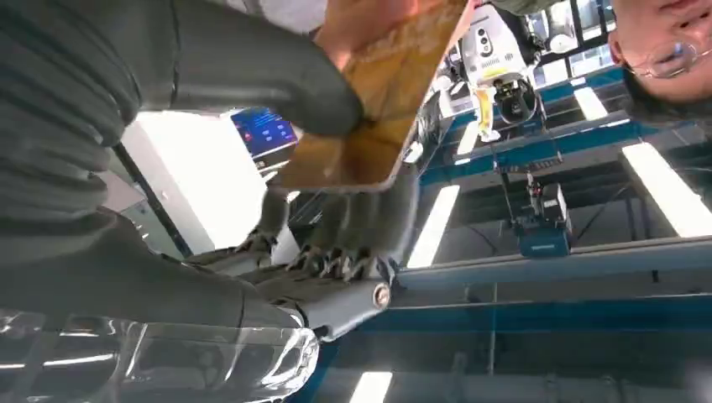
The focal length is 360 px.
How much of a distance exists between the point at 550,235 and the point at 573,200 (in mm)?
1483

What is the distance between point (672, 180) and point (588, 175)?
2.596ft

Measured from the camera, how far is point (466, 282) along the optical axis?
2513 mm

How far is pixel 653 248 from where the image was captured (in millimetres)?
1919

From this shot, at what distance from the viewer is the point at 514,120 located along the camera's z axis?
6.406ft

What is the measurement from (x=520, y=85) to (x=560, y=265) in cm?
110.1

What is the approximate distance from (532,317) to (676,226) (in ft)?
3.324

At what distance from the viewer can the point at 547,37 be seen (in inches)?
63.89

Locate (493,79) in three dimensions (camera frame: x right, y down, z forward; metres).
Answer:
(0.673, -0.617, 1.777)

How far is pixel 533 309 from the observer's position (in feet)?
6.322

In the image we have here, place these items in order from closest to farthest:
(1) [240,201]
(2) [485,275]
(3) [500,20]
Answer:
1. (3) [500,20]
2. (2) [485,275]
3. (1) [240,201]

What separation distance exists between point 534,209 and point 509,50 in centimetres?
88.0

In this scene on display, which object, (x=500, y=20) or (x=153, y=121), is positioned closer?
(x=500, y=20)

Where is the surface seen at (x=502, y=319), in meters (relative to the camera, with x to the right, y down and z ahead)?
(0.818, 0.643, 2.023)

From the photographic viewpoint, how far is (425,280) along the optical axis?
8.755 feet

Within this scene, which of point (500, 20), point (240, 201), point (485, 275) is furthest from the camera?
point (240, 201)

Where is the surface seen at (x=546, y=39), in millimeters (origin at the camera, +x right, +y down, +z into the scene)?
(860, -748, 1631)

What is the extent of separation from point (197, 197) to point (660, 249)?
3513 millimetres

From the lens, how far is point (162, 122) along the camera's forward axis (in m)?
3.332

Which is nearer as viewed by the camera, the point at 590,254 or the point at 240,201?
the point at 590,254

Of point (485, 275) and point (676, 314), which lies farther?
point (485, 275)

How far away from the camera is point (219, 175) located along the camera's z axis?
3713mm

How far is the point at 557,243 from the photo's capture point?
6.395 ft
